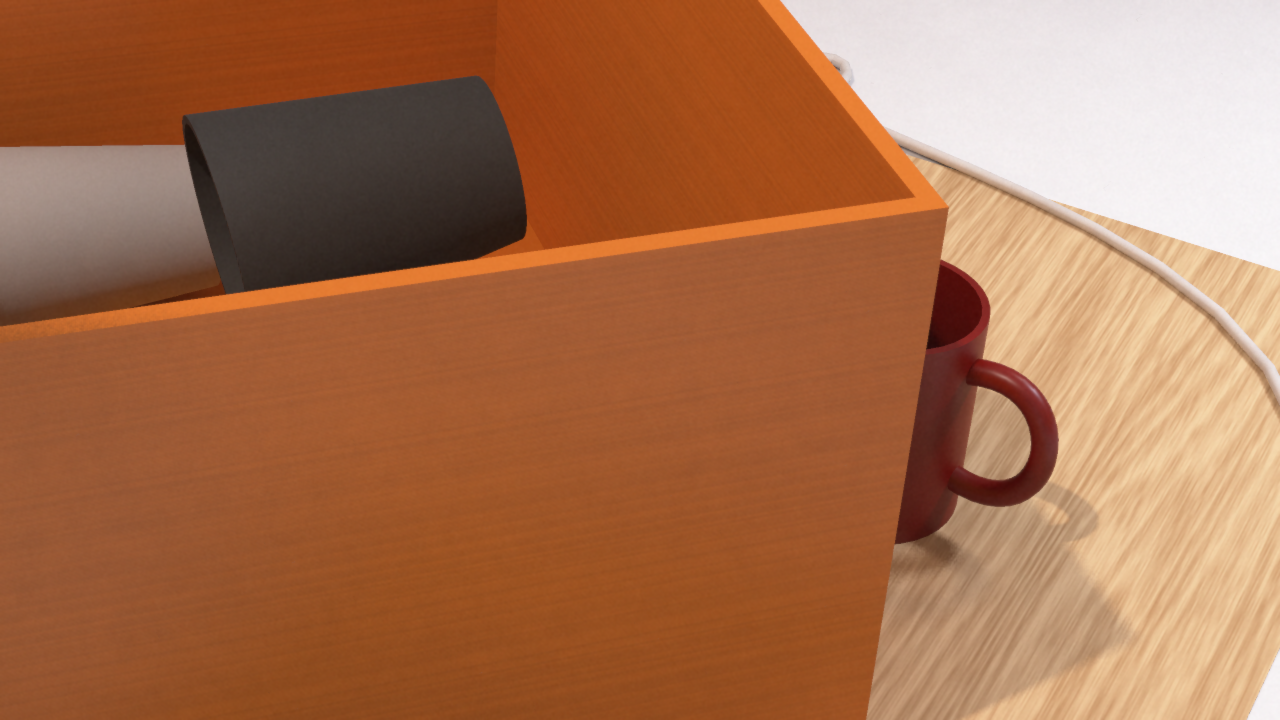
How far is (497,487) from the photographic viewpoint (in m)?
0.714

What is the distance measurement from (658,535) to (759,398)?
2.09 inches

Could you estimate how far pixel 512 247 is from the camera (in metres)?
1.073

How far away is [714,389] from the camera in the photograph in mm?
720

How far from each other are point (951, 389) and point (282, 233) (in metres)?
0.242

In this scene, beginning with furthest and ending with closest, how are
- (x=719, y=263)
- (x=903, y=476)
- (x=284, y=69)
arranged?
1. (x=284, y=69)
2. (x=903, y=476)
3. (x=719, y=263)

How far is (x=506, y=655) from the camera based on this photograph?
75.3 cm

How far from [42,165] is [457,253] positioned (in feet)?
0.611

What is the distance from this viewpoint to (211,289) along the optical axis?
1033 mm

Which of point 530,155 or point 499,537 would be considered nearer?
point 499,537

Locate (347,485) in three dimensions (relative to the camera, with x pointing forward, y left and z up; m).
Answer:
(0.695, 0.080, -0.034)

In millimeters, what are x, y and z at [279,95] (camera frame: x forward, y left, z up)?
(1075, 153, 112)

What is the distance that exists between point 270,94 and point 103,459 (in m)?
0.434

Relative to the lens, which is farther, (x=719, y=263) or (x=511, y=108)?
(x=511, y=108)

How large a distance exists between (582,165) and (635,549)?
292 millimetres

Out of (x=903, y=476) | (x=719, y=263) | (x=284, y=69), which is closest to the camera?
(x=719, y=263)

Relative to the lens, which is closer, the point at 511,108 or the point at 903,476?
the point at 903,476

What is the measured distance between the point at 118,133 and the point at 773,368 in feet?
1.421

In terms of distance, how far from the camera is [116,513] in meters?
0.673

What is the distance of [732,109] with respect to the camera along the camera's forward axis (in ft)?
2.754

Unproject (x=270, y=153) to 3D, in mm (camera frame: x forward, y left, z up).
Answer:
(847, 124, 69)

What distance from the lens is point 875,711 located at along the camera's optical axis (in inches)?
33.92

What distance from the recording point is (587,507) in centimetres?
73.0
